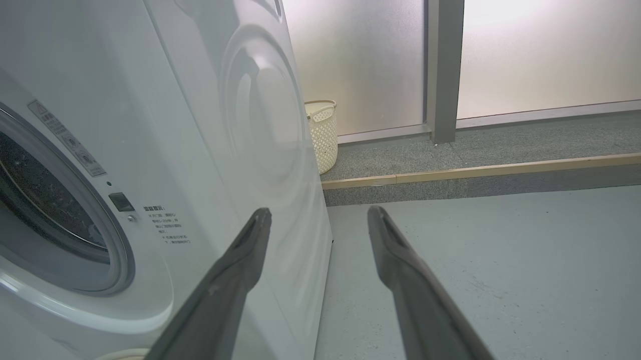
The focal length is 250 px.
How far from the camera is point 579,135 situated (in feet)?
2.878

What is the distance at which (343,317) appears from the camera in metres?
0.614

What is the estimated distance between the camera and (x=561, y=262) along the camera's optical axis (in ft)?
2.000

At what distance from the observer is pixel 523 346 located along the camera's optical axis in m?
0.477

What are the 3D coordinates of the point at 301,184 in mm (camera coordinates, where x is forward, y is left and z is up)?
(539, 37, -13)

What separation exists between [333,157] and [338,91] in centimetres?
30.2

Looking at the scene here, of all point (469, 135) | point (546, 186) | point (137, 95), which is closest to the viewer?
point (137, 95)

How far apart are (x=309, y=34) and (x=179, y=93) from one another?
901 mm

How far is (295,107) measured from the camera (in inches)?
21.03

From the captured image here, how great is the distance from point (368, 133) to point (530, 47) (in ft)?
2.250

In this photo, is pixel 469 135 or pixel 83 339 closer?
pixel 83 339

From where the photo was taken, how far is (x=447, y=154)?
0.961 m

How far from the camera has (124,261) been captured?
1.053 feet

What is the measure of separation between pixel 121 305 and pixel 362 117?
1.022 m

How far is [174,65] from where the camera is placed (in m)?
0.211

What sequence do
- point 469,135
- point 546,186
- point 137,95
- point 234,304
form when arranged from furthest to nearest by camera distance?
1. point 469,135
2. point 546,186
3. point 137,95
4. point 234,304

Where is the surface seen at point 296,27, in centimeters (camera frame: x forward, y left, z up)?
(95.3, 8.4, 59.3)

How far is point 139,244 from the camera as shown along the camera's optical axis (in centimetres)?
29.7

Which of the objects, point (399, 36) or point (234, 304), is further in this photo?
point (399, 36)

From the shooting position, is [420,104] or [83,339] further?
[420,104]

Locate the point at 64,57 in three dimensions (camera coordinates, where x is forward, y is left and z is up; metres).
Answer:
(0.169, 0.185, 0.089)

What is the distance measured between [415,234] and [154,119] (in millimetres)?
789

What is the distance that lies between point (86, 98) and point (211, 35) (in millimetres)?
137
